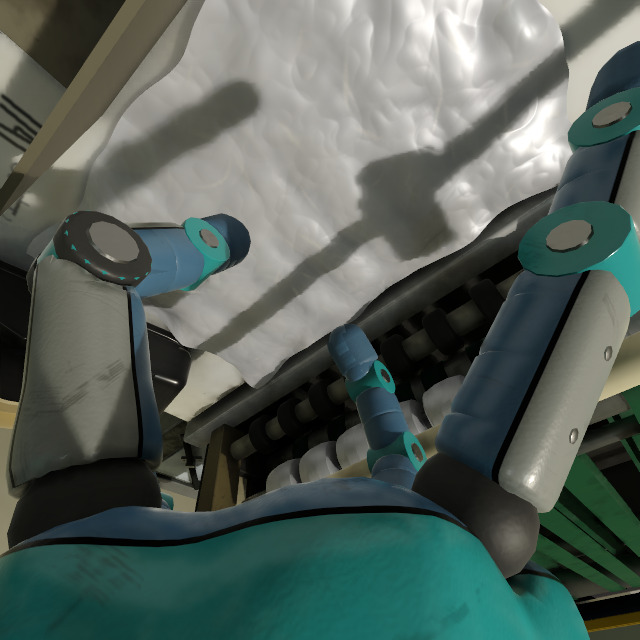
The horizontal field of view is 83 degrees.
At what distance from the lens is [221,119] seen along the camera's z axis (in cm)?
17.1

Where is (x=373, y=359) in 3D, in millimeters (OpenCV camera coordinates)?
(20, 15, 132)

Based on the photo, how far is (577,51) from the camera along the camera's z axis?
173 mm

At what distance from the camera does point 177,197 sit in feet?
0.641

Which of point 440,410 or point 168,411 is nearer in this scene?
point 440,410

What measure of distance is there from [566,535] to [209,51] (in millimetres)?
461

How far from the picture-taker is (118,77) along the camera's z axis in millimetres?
135

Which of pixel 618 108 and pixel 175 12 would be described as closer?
pixel 618 108

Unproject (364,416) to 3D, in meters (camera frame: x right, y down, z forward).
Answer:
(0.015, 0.034, 0.124)

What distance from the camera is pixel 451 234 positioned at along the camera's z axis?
224 mm

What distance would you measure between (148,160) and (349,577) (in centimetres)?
20.7

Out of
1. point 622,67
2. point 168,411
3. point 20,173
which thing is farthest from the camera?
point 168,411

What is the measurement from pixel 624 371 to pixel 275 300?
187mm

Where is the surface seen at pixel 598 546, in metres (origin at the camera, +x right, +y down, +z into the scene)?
(0.286, 0.232, 0.367)

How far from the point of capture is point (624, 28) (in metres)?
0.168

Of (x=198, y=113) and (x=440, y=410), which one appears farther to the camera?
(x=440, y=410)

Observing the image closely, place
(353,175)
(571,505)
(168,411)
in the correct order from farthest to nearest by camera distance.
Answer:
(571,505)
(168,411)
(353,175)

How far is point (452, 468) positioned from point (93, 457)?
0.145 ft

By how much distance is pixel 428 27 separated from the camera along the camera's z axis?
15.4cm

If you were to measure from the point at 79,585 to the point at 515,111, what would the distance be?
0.231 meters

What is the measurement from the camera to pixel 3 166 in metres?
0.191

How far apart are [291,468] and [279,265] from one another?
149mm

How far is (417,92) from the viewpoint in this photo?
0.558 ft
